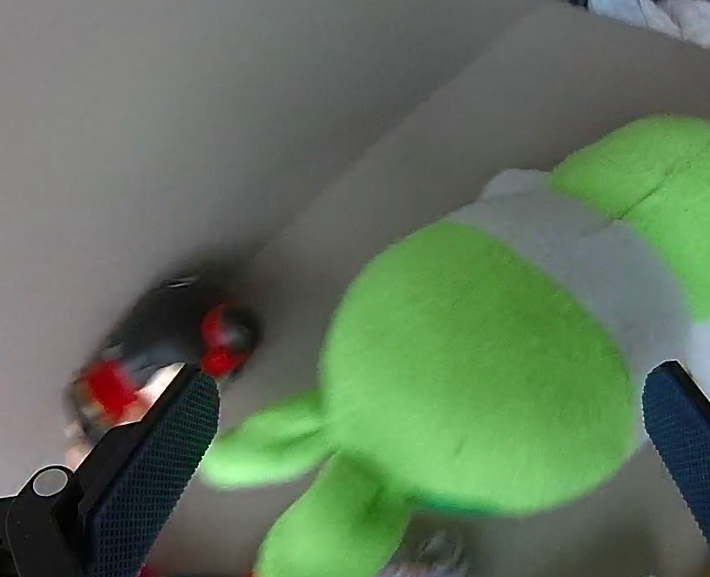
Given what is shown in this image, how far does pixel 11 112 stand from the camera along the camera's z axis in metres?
0.14

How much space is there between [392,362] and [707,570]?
13.8 centimetres

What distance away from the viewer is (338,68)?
0.796ft

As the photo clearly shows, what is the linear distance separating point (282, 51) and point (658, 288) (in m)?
0.18

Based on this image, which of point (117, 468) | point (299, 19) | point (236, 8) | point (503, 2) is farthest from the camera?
point (503, 2)

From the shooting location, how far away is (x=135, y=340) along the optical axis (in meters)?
0.18

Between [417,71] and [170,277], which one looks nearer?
[170,277]

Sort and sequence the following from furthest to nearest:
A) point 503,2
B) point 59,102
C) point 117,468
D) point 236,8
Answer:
1. point 503,2
2. point 236,8
3. point 59,102
4. point 117,468

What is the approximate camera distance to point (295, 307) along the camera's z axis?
0.782ft

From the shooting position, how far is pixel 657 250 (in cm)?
13.3

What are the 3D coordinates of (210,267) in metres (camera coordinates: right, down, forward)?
(-0.069, -0.009, 0.242)

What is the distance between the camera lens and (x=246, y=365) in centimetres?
22.5

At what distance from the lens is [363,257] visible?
24.7 centimetres

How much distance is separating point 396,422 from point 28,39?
163 millimetres

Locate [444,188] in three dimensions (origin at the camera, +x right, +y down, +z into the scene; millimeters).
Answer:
(46, -51, 262)

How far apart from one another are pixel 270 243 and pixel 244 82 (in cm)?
8.5

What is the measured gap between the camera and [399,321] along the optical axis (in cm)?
13.5

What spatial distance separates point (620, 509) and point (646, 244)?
0.10 metres

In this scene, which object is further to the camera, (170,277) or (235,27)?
(170,277)

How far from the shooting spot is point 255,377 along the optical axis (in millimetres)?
221

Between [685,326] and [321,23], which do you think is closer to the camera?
[685,326]

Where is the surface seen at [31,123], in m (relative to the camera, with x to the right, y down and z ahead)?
(-0.113, -0.052, 0.148)

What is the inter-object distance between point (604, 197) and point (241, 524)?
0.17 m
